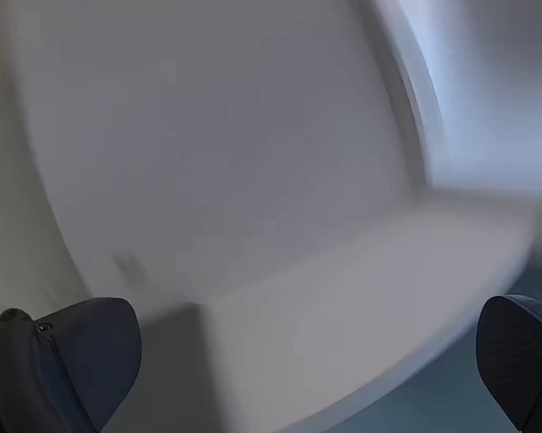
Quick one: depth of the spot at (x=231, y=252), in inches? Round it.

Around 58 in

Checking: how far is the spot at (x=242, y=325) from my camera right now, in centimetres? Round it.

Around 117 cm

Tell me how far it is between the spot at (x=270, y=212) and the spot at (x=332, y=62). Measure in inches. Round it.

Around 34 in

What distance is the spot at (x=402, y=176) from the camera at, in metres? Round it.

Around 1.75 m

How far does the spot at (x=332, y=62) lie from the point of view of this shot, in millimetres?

Around 1400 mm

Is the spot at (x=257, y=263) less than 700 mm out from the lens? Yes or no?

No

